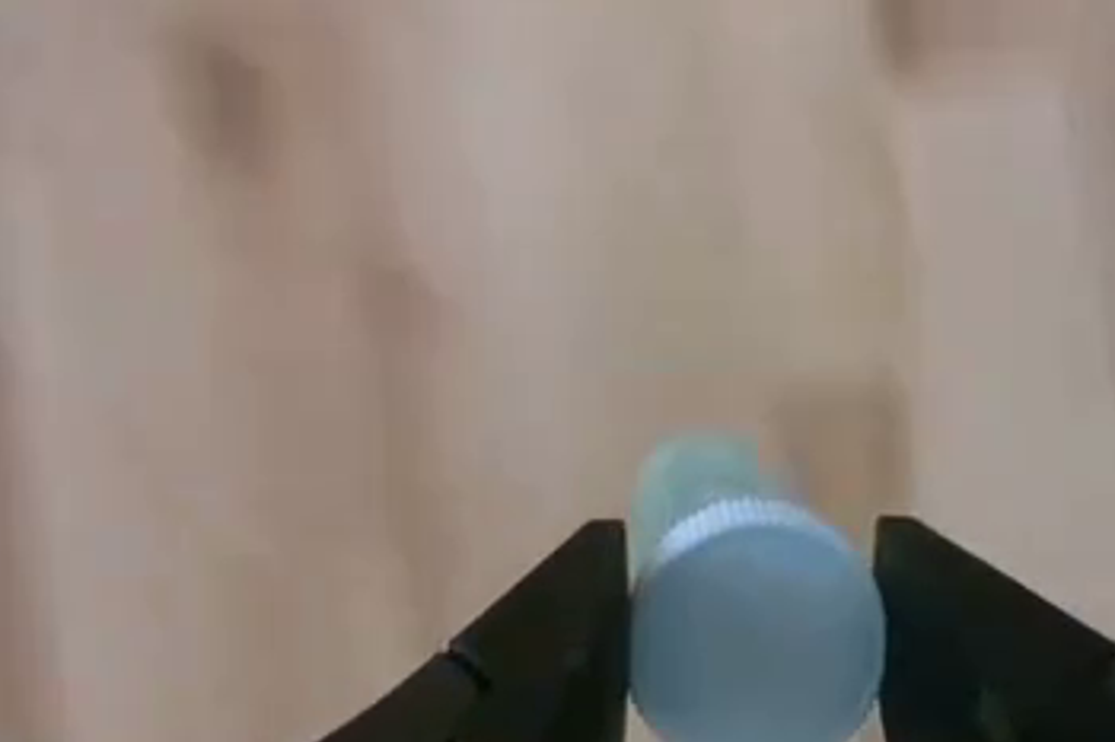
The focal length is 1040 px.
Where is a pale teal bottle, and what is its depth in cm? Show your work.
Location: (721, 606)
Edges: (633, 608), (881, 602)
Size in pixels = sqrt((881 - 633)^2 + (608 - 602)^2) = 248 px
Real size ≈ 2.3 cm
Depth = focal length * real size / size in pixels = 1040 * 2.3 / 248 = 9.6 cm
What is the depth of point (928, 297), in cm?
22.9
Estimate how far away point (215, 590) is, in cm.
22.7
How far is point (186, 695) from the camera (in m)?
0.226
